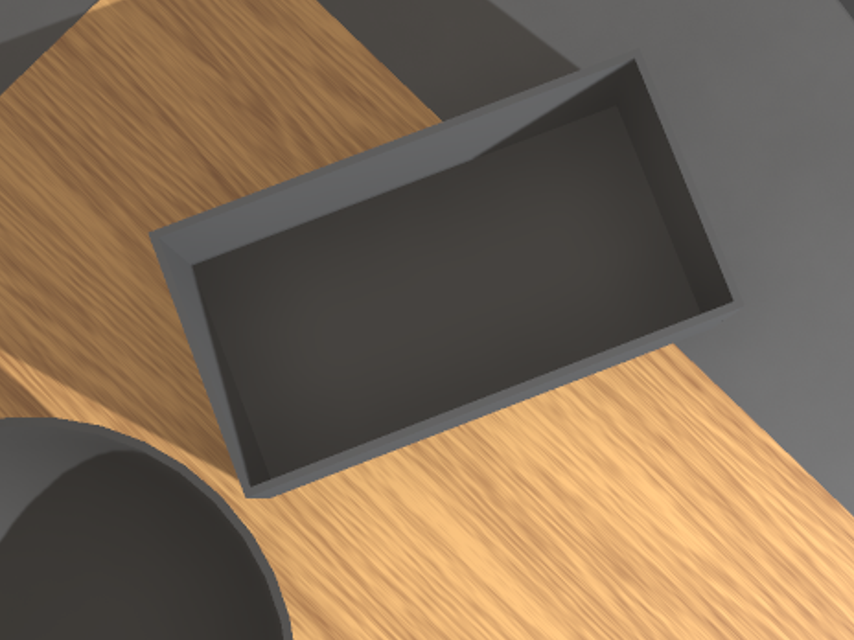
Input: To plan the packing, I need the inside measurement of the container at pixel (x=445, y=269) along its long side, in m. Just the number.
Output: 0.179
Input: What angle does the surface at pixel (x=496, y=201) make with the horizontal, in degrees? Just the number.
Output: 0
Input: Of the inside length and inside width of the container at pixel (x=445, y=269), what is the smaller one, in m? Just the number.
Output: 0.093
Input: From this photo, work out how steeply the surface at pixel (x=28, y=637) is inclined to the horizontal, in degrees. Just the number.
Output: 0
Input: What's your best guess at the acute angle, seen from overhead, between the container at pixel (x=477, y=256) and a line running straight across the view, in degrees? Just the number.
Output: 21
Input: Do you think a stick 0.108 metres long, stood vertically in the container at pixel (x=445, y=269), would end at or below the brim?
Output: no
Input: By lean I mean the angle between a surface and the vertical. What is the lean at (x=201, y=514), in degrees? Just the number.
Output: 26
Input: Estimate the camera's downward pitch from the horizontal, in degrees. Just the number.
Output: 83
